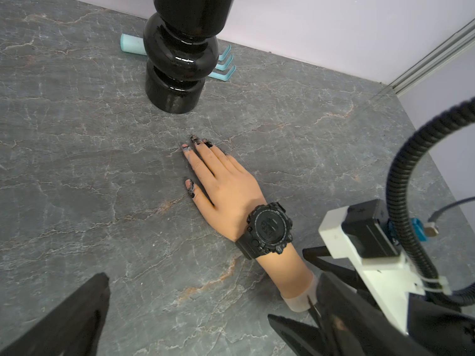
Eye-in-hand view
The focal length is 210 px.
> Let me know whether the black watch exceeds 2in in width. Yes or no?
Yes.
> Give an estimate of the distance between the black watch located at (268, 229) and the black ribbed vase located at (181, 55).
Approx. 8.9in.
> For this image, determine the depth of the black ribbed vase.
Approx. 10.4in.
